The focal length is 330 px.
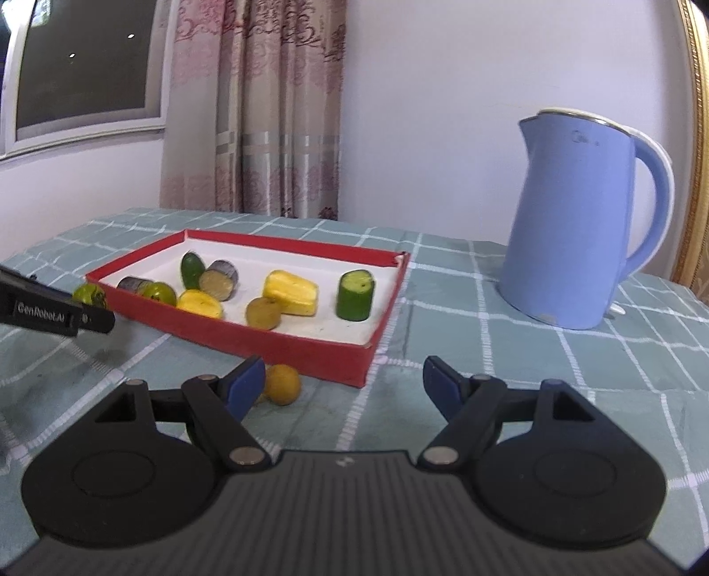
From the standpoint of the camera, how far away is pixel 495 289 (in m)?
0.378

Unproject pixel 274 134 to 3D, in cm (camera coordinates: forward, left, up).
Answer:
(92.5, 21.0, 44.3)

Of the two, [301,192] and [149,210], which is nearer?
[149,210]

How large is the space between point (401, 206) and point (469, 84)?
1.775 feet

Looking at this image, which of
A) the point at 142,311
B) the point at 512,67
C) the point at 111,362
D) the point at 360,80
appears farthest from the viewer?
the point at 360,80

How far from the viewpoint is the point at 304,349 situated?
0.212 meters

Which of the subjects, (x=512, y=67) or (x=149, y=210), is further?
(x=512, y=67)

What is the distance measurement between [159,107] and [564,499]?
1229mm

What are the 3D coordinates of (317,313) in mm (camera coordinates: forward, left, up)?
(307, 24, -31)

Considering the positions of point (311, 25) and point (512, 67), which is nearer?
point (512, 67)

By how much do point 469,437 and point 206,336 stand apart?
22.1cm

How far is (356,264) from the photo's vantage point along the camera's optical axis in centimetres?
38.4

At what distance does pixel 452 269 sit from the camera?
429 millimetres

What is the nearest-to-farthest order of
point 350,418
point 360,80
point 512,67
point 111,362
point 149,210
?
point 350,418
point 111,362
point 149,210
point 512,67
point 360,80

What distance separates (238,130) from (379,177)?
582 millimetres

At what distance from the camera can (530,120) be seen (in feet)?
0.979

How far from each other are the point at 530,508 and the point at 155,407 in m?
0.093

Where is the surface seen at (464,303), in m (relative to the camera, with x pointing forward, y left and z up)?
(0.342, -0.132, -0.025)

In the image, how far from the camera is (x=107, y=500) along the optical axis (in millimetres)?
35

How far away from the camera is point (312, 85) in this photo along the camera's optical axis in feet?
3.389

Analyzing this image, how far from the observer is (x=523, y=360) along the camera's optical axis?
0.818 ft

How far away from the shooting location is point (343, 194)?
4.445 feet

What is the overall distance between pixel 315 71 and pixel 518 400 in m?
1.235
